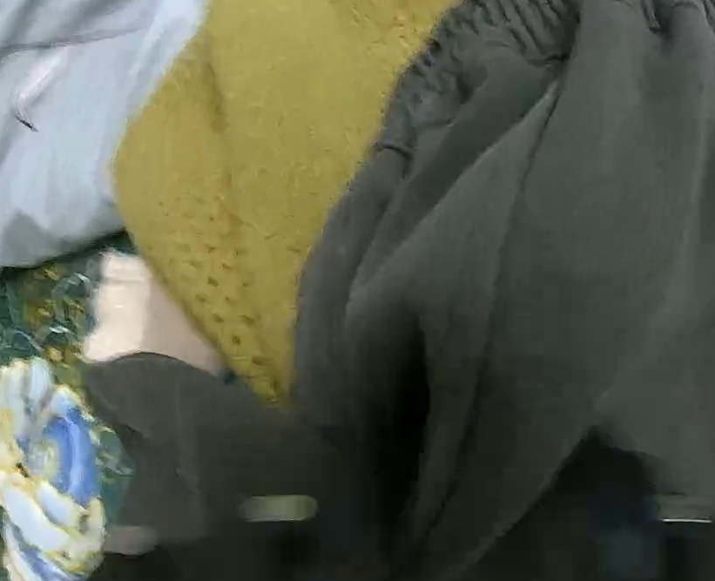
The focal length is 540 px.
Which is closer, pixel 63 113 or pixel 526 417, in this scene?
pixel 526 417

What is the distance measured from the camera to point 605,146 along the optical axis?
72 millimetres

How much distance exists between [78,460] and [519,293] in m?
0.317

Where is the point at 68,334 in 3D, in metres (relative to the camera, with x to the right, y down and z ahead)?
(-0.190, 0.030, 0.310)

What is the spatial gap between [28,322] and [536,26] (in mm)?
365

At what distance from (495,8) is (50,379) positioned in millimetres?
339

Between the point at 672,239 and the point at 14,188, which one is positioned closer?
the point at 672,239

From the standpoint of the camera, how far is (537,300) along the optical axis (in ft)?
0.248

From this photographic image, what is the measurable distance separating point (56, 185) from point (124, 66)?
0.079 metres

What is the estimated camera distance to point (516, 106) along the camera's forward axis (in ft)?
0.287

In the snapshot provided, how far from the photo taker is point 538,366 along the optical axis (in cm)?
7.7

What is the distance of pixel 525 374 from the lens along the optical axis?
3.06 inches

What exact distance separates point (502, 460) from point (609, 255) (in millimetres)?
36

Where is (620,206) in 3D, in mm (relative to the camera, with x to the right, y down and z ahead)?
(39, -13, 72)

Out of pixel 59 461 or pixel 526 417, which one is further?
pixel 59 461

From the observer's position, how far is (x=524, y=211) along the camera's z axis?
7.5cm

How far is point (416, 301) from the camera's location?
82mm

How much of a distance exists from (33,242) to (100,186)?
0.079m

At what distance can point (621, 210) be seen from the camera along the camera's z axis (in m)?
0.072

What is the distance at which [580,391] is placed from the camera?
7.5 cm

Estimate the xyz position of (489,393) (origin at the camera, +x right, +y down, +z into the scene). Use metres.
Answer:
(0.020, 0.016, 0.080)
